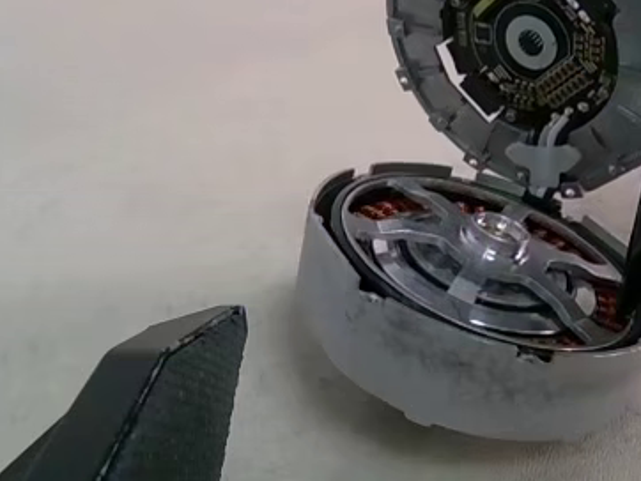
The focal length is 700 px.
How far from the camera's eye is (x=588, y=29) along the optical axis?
148 millimetres

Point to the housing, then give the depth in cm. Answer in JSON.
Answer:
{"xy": [440, 370], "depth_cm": 13.4}

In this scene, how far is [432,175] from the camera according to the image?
0.184 m

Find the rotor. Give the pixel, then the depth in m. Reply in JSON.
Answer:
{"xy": [482, 253], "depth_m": 0.150}

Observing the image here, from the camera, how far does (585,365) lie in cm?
13.0

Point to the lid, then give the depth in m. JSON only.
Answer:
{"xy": [537, 34], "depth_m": 0.155}

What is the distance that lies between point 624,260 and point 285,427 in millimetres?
91

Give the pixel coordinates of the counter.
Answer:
(103,156)

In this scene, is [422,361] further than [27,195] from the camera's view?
No

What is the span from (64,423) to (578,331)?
0.107 metres

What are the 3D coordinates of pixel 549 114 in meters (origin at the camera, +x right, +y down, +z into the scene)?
(0.056, -0.031, 0.165)

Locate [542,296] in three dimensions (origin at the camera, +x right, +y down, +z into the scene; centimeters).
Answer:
(4.8, 1.2, 14.5)

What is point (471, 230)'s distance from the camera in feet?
0.513

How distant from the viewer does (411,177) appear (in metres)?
0.180

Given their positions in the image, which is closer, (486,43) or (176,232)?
(486,43)

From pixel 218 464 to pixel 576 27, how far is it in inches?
4.66

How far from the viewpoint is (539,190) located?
0.175 m

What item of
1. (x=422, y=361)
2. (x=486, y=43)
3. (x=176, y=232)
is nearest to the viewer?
(x=422, y=361)

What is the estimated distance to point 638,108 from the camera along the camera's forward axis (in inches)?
5.98

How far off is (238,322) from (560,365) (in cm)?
6.5

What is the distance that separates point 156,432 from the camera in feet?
0.233
